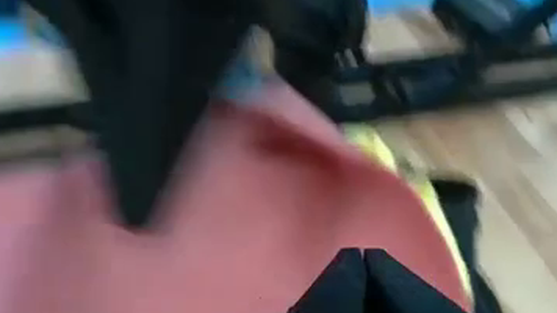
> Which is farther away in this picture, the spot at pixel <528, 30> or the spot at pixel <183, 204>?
The more distant is the spot at pixel <528, 30>.
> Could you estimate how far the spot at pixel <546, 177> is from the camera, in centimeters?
I'd estimate 44.4 cm.
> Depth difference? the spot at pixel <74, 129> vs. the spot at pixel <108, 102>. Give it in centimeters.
Approximately 28.4 cm.
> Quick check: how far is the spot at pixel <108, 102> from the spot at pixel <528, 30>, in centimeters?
approx 42.4 cm
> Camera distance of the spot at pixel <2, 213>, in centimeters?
It's about 16.4 cm away.
